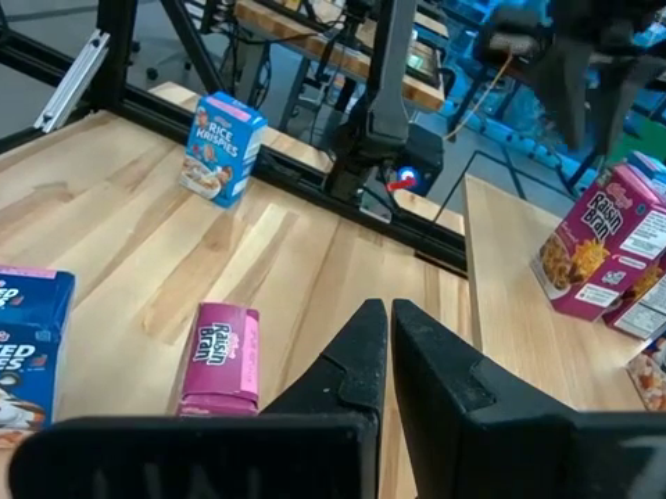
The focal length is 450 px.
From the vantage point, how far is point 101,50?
594 millimetres

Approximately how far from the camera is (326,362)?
0.07 m

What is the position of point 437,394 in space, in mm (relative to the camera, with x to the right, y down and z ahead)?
(16, 21, 66)

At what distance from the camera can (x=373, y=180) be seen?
2.447 feet

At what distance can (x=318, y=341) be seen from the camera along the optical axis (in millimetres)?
466

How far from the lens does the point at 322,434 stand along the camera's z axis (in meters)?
0.03

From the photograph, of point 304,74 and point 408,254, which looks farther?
point 304,74

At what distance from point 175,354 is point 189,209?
0.707 ft

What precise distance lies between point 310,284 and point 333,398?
1.548 feet

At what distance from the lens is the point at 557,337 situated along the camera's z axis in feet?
1.19

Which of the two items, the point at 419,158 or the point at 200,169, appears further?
the point at 419,158

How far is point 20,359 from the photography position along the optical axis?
0.27 metres

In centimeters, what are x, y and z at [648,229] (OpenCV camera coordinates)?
(25.7, -1.6, 35.1)

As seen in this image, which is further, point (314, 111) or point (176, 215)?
point (314, 111)

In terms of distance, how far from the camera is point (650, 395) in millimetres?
330

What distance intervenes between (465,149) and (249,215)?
3725 millimetres

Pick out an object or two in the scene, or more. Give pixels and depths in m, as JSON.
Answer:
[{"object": "pink box", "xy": [225, 359], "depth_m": 0.256}]

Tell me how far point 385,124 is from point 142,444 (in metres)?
0.59
